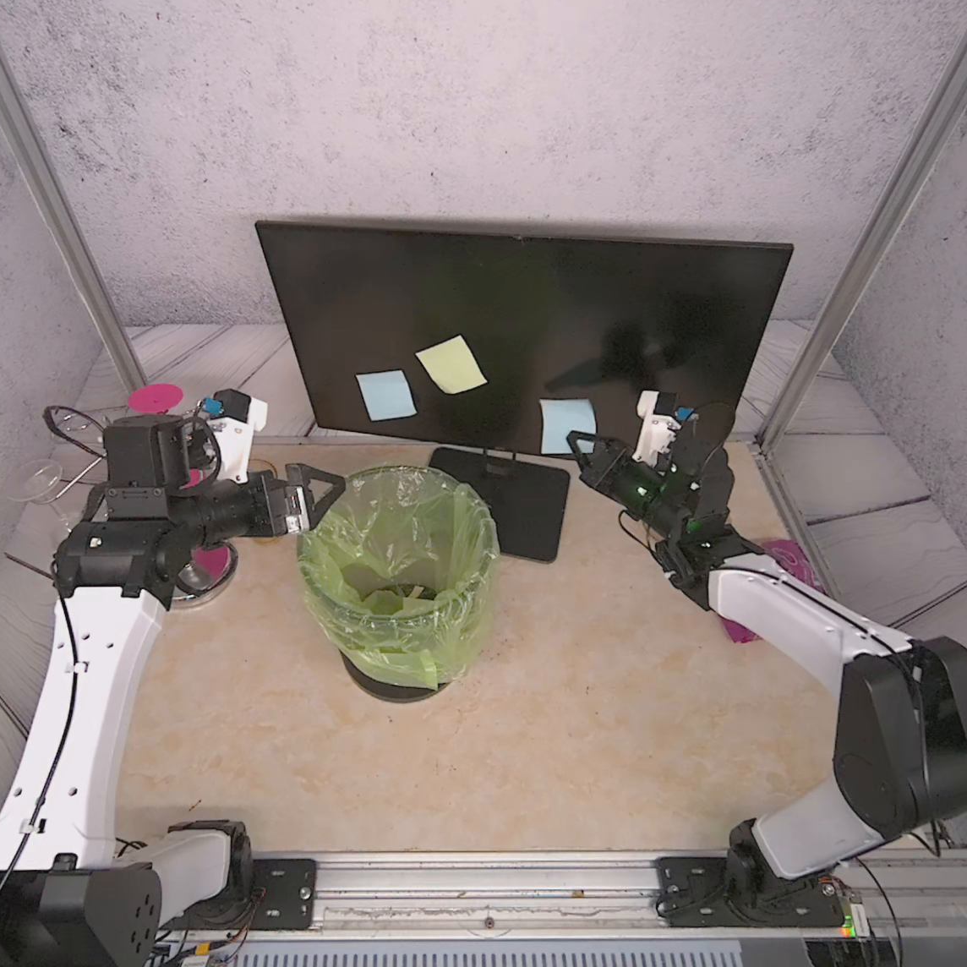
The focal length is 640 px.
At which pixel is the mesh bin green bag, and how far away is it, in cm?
(397, 560), 89.2 cm
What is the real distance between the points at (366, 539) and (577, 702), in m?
0.38
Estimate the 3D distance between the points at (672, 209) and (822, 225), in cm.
23.3
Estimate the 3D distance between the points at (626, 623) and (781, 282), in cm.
53.2
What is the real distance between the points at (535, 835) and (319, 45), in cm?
100.7
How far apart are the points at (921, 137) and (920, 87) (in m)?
0.06
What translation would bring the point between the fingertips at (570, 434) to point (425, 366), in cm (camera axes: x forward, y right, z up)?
4.5, -19.2, 9.8
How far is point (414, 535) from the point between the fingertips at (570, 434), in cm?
25.0
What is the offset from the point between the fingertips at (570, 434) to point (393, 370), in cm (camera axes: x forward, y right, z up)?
6.4, -23.8, 9.5
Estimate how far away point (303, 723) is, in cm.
88.2
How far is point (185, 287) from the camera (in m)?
1.03
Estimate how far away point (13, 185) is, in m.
0.84
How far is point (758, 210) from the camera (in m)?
0.93
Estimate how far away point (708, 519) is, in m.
0.68
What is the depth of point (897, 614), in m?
0.94
